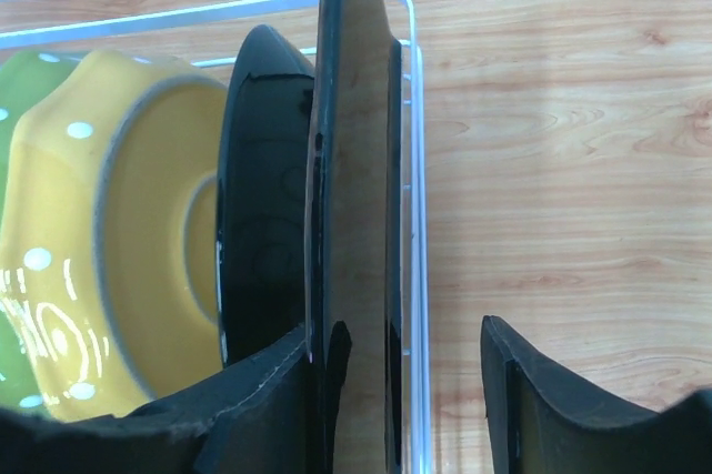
Hooking the green plate located at (36, 71) and towing it rightward across the picture would take it which way, toward the centre or away from the centre?
A: away from the centre B: toward the centre
B
As a diptych made by cutting this image in two, which panel shows the part of the yellow plate located at (104, 255), left or right?
A: right B: left
B
